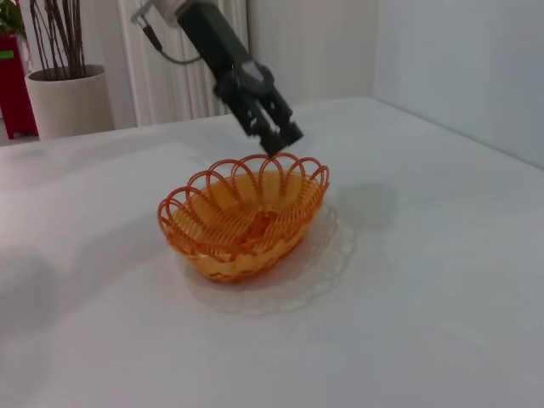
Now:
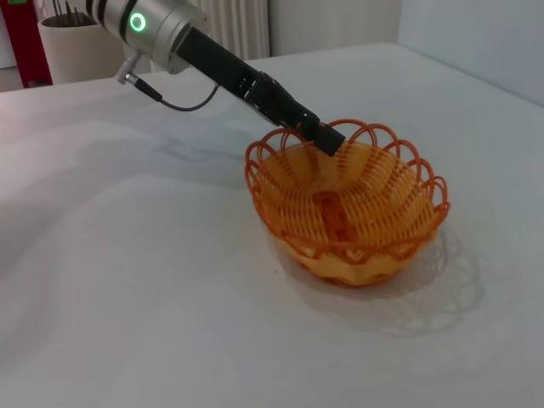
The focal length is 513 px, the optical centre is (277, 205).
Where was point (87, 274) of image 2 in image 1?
[80, 322]
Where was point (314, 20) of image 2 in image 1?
[294, 74]
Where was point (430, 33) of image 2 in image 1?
[402, 87]
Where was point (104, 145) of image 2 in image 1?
[94, 197]
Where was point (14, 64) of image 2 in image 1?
[0, 116]
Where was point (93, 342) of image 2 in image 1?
[87, 387]
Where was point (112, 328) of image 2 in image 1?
[105, 373]
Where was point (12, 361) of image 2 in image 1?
out of view
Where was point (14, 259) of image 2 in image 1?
[8, 309]
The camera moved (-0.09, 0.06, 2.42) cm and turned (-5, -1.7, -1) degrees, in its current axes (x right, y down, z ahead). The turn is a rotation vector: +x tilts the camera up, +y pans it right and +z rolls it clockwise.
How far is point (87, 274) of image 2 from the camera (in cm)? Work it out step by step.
Match in image 1: (80, 322)
Lens distortion: small
With the camera's turn undone = (80, 322) rotated by (5, 1.7, 1) degrees = (99, 271)
Disparity in x = 99 - 87 = 12 px
Pixels from centre = 99 - 277 = -178 px
Depth = (focal length * move right - pixels from centre * move ahead) / disparity = (513 * (-0.09) - (-178) * 2.42) / 12 = (-46.17 - (-430.76)) / 12 = 384.59 / 12 = 32.0 cm
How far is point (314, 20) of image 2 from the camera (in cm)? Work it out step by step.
Match in image 1: (294, 74)
Lens distortion: small
With the camera's turn undone = (294, 74) rotated by (5, 1.7, 1) degrees = (313, 25)
Disparity in y = 25 - 20 = 5 px, too small to triangulate
Depth by eye: about 124.4 cm
